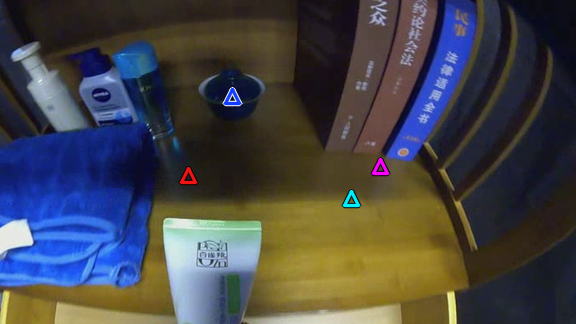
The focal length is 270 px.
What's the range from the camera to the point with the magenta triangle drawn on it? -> approx. 31.3 centimetres
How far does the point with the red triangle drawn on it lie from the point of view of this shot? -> approx. 27.2 centimetres
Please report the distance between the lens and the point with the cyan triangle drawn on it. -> approx. 27.4 centimetres
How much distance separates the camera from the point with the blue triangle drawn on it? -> approx. 31.2 centimetres
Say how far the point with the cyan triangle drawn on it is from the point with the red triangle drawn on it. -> approx. 17.0 centimetres
